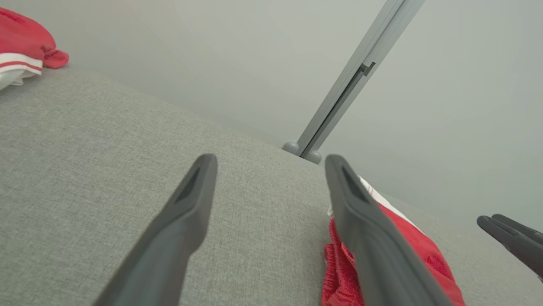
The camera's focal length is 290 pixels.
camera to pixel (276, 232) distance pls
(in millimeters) 284 millimeters
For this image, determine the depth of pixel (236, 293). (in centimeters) 22 centimeters
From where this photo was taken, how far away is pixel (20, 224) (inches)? 7 inches
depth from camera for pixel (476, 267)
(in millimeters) 420 millimeters
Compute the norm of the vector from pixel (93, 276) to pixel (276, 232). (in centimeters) 15 centimeters
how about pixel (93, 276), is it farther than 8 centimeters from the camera Yep
